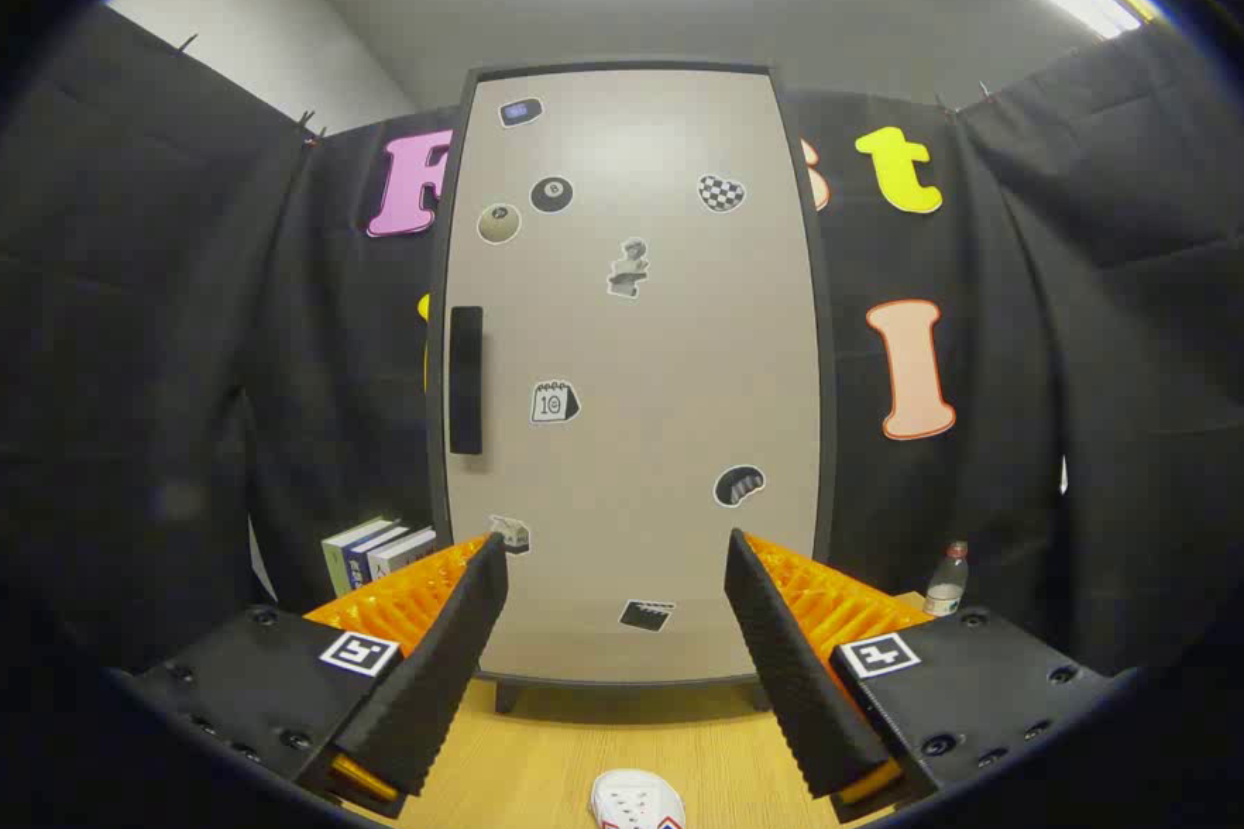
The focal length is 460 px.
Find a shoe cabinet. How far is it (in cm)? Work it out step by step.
Location: (631, 396)
Endpoints: (438, 379), (821, 368)
Apparent span = sqrt((821 - 438)**2 + (379 - 368)**2) = 383 px
Physical span ~ 34.8 cm
Distance = focal length * physical span / apparent span = 460 * 34.8 / 383 = 41.8 cm
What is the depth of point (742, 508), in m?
0.392
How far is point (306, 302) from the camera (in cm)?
89.7
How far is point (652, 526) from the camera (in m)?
0.393
